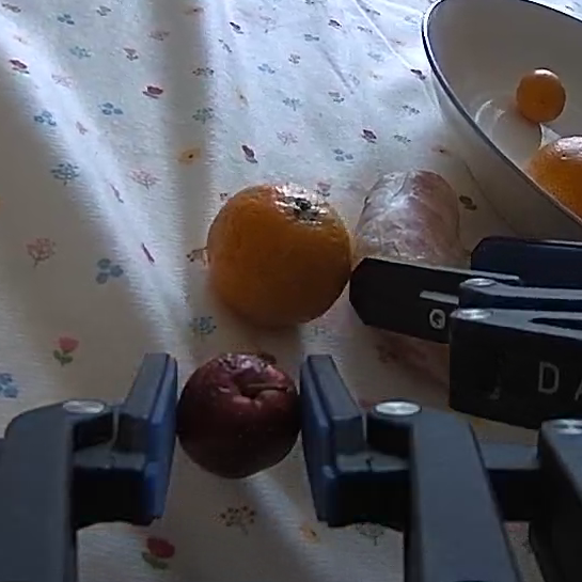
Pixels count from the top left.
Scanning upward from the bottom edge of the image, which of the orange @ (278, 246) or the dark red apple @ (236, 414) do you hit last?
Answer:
The orange
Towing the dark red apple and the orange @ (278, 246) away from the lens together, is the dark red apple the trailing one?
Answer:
Yes
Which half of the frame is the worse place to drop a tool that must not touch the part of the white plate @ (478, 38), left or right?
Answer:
Right
